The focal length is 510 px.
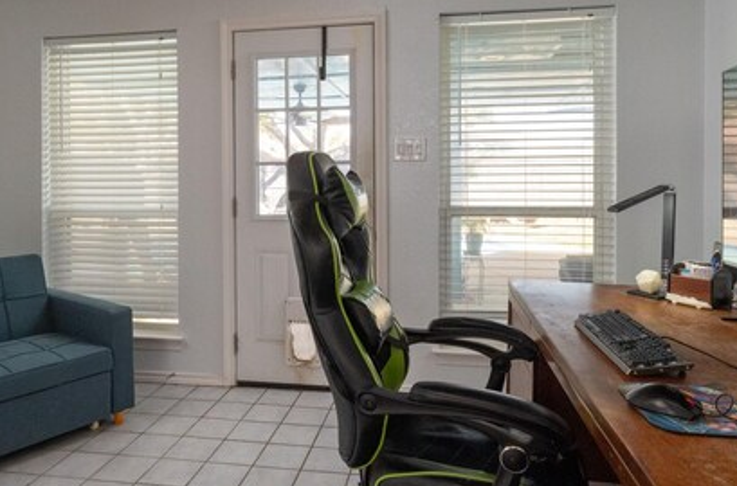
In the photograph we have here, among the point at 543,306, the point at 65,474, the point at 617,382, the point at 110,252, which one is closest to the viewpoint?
the point at 617,382

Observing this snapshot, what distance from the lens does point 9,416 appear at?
2166 mm

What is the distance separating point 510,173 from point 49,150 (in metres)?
2.79

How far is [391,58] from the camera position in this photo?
2.71 metres

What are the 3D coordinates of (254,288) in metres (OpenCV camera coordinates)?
(-0.67, 0.26, 2.98)

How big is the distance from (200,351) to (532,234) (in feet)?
6.66

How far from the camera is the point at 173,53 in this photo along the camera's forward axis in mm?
2934

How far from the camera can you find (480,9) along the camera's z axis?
8.64ft

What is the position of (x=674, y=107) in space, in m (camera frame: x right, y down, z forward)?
(1.55, -0.70, 2.55)

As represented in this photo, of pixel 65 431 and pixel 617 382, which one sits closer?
pixel 617 382

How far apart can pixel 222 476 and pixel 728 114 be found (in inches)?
95.7

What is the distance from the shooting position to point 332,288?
1273 mm

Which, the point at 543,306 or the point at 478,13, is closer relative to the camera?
the point at 543,306

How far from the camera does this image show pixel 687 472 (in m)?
0.82

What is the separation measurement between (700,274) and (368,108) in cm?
172

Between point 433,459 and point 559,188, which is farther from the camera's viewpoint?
point 559,188

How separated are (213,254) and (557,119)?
6.80 ft

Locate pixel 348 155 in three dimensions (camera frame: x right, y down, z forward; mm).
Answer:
(-114, -499, 2816)

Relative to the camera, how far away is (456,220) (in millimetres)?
2823

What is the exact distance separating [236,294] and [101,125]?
134cm

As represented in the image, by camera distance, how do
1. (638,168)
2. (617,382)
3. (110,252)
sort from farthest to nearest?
(110,252) > (638,168) > (617,382)

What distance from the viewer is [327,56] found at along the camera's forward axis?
2.77m

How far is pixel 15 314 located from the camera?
104 inches
